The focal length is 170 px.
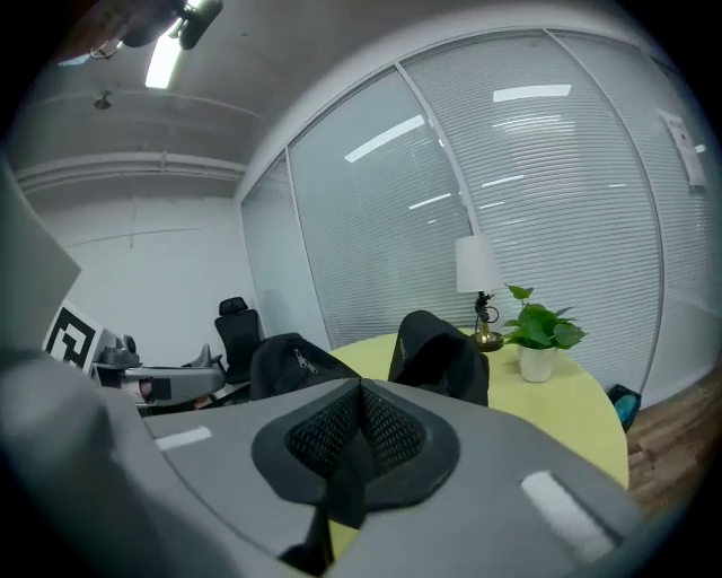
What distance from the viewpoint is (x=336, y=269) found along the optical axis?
3.758ft

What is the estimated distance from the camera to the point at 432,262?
0.81 m

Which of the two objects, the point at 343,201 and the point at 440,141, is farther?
the point at 343,201

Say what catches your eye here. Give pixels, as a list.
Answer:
- backpack (440, 356)

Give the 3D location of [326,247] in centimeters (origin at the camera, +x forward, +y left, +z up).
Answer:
(116.4, 24.4, 29.3)

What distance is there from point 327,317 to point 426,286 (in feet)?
2.52

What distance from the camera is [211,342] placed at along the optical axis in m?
1.56

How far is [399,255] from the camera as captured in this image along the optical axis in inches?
35.23

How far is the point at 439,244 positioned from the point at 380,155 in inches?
24.61

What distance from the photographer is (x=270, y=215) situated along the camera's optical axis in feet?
4.93

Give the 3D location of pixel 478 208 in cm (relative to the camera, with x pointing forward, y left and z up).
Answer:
(64.4, -53.5, 37.0)

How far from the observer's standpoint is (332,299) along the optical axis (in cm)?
121.2

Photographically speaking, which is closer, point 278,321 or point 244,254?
point 278,321

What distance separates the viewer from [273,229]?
1.50 metres

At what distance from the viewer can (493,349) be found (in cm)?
47.6

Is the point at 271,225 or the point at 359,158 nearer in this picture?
the point at 359,158

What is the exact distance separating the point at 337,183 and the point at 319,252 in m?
0.49

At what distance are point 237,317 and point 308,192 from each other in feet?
5.38
